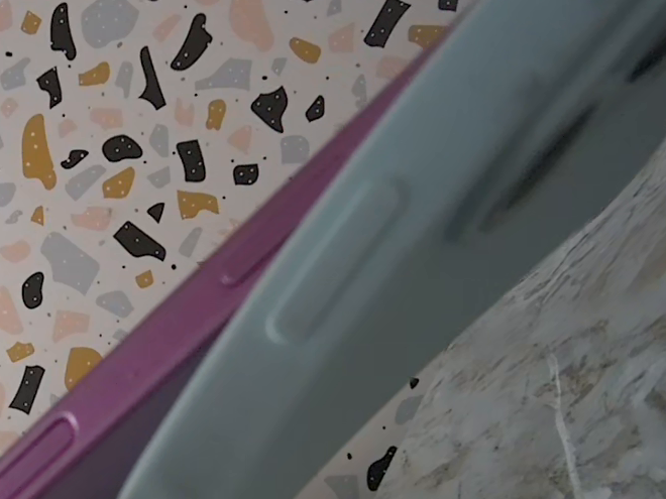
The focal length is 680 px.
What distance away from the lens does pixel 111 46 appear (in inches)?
29.44

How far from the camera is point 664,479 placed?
0.442 metres

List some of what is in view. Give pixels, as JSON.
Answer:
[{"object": "purple phone", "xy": [58, 487]}, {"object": "grey phone case", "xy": [322, 351]}]

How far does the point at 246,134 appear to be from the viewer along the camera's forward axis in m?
0.779

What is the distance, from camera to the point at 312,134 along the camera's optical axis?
798mm

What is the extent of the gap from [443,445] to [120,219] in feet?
1.247

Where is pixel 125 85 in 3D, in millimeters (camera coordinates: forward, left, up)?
(748, 224, 172)

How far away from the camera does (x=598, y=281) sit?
1.943ft

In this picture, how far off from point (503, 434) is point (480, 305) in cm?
52.4

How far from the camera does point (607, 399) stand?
515 millimetres

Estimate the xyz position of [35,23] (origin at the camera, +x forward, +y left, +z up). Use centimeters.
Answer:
(72.8, 32.0, 23.9)

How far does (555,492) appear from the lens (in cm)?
50.3

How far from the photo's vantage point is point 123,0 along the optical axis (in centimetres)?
75.5

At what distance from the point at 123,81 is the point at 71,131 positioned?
7.6 centimetres

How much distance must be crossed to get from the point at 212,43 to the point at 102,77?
0.123 metres
